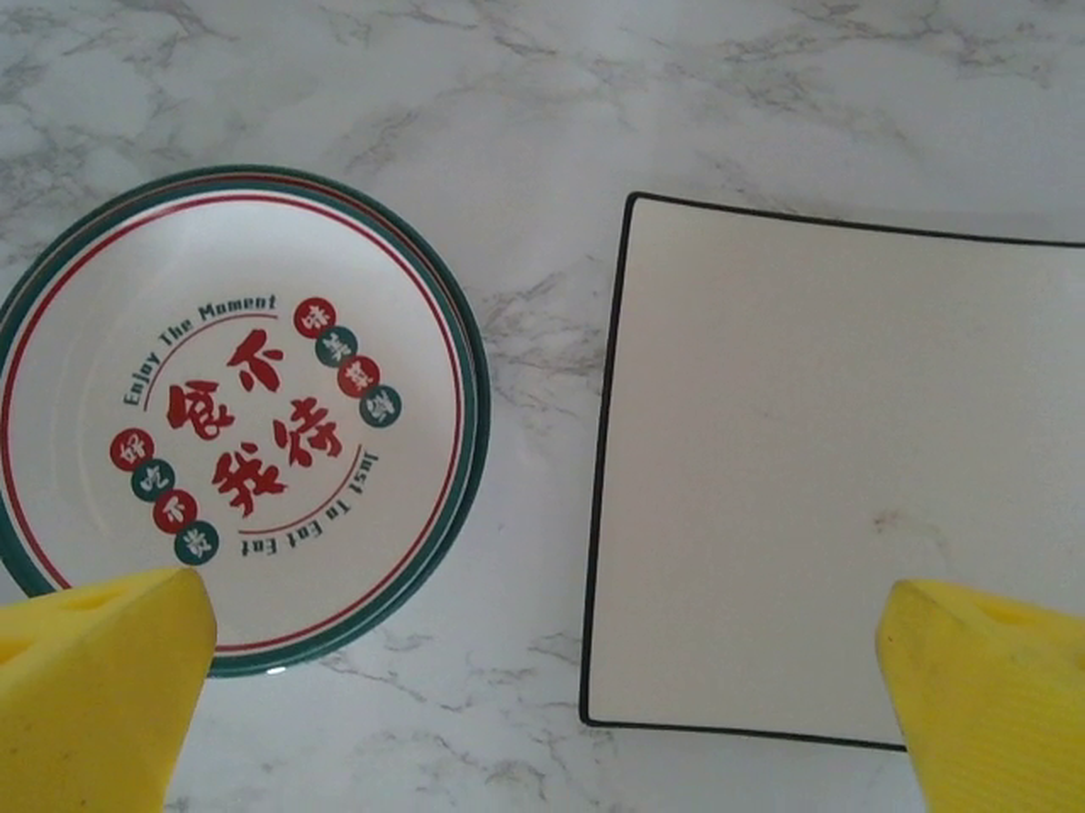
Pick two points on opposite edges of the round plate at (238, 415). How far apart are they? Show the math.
True size ≈ 19.4 cm
Opposite edges: (244, 166), (244, 674)
Size in pixels = 674 − 166 = 508 px
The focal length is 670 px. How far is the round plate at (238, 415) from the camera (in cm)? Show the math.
Depth = focal length × true size ÷ size in pixels = 670 × 19.4 ÷ 508 = 25.6 cm
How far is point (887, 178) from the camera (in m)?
0.308
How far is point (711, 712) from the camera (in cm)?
27.3
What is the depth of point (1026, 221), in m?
0.307
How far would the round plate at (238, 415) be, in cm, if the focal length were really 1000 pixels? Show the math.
Depth = focal length × true size ÷ size in pixels = 1000 × 19.4 ÷ 508 = 38.2 cm
